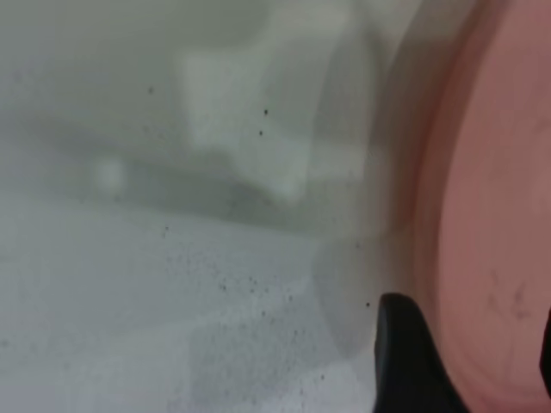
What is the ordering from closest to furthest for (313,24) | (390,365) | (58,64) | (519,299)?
(390,365) < (58,64) < (313,24) < (519,299)

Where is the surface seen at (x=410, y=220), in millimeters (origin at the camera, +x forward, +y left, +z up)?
(165, -40, -2)

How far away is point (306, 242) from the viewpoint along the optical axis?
0.500ft

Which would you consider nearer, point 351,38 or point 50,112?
point 50,112

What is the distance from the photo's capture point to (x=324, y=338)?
163mm

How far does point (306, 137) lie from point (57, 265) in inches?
2.80

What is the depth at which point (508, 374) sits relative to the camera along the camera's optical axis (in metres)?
0.191

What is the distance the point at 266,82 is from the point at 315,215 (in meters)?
0.040

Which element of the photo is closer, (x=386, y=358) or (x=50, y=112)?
(x=386, y=358)

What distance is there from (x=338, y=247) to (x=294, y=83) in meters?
0.050

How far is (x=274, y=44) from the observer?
135 millimetres

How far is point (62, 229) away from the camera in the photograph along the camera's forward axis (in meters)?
0.126

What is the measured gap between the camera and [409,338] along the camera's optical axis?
0.340 feet

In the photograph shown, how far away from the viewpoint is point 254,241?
14.6cm

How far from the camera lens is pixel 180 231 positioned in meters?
0.137

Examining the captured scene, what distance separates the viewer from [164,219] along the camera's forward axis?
13.4 centimetres

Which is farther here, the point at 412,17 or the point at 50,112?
the point at 412,17

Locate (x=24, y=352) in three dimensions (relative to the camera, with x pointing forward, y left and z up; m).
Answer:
(0.129, 0.062, -0.034)

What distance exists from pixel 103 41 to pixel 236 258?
63 millimetres

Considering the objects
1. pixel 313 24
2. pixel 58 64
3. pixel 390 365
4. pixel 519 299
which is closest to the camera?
pixel 390 365

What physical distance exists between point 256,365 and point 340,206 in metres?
0.053

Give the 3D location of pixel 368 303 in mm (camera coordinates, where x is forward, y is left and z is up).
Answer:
(167, -27, -29)

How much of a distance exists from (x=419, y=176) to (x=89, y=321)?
103 mm
